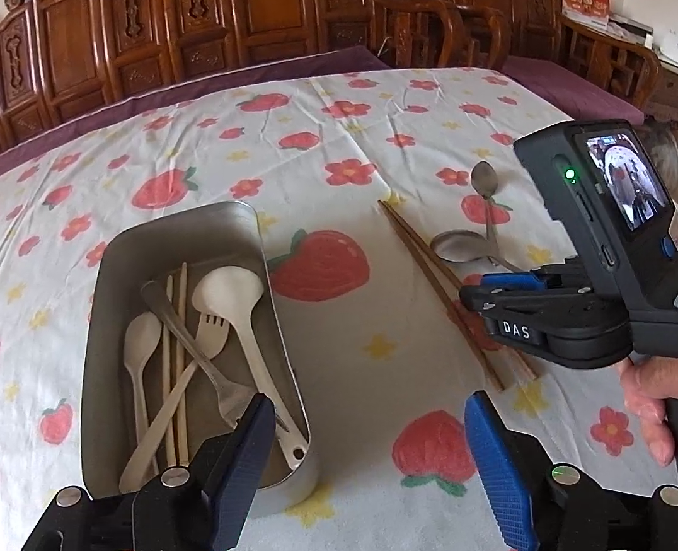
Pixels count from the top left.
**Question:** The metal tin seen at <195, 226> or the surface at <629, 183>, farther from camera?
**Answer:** the metal tin seen at <195, 226>

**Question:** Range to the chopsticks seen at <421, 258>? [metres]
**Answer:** 0.307 metres

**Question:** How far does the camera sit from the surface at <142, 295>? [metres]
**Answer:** 0.283 metres

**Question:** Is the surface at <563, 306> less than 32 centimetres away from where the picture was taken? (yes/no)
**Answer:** yes

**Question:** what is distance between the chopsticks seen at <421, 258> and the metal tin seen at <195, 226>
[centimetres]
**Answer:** 18.0 centimetres

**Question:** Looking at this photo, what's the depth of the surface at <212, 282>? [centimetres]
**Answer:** 26.2 centimetres

